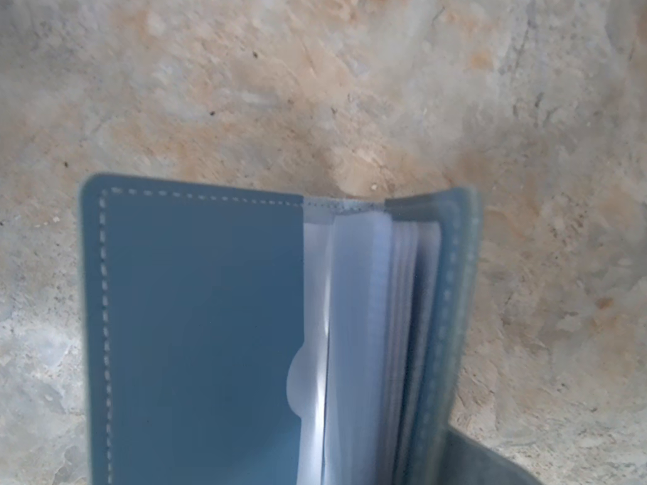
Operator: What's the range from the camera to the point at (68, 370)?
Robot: around 15.4 cm
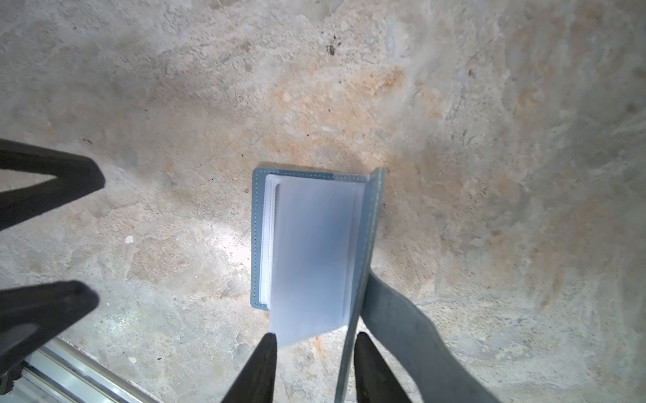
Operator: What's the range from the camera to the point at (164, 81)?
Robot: around 17.4 cm
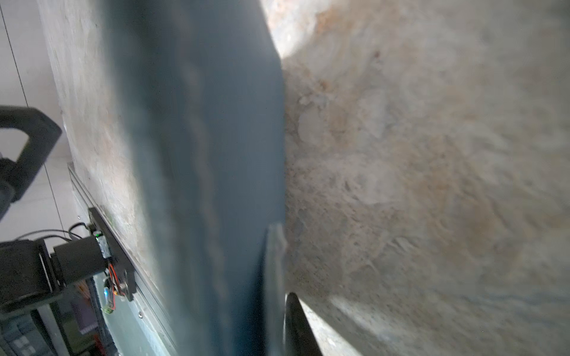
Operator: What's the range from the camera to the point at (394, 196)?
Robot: around 6.6 cm
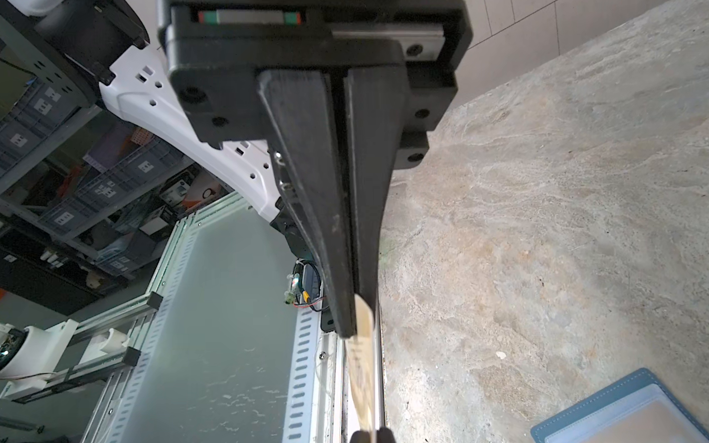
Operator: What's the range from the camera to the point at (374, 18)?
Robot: around 11.6 cm
